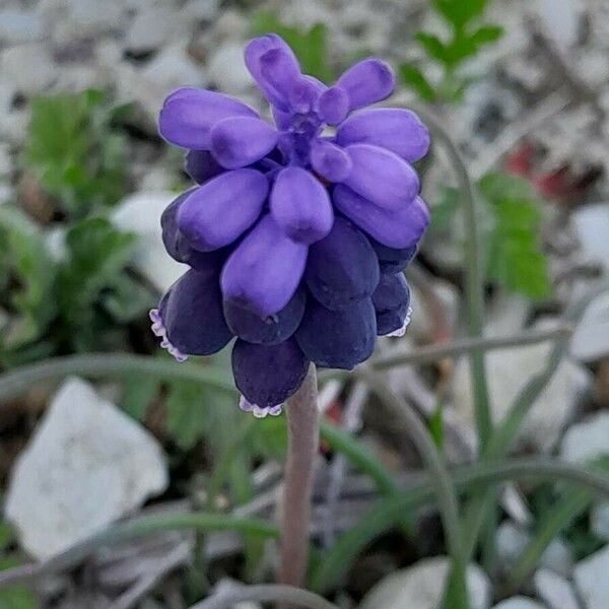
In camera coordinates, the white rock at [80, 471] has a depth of 175 mm.
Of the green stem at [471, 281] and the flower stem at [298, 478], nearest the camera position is the flower stem.
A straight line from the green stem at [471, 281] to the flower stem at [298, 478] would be 32 mm long.
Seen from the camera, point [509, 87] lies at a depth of 219 mm.
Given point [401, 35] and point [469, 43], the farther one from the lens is point [401, 35].
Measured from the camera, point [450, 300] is 192 mm away.
